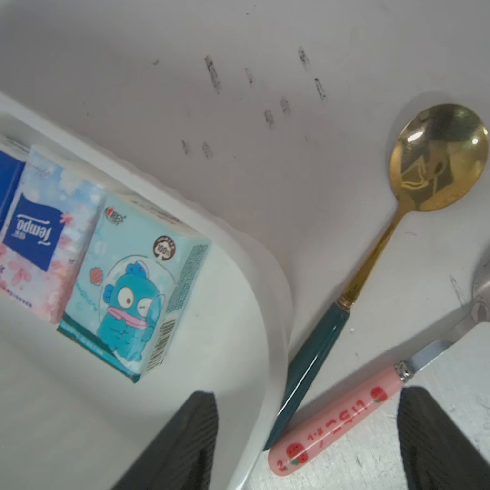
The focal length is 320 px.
(1) What is the lateral distance, with direction, from the gripper tips to the light-blue cartoon packet at [147, 254]?
(A) left: 70 mm
(B) right: 70 mm
Solution: A
(2) How far forward along the gripper's pointing direction does the light-blue cartoon packet at [147, 254] sit relative to the gripper's fingertips?
(A) 69 mm
(B) 36 mm
Solution: A
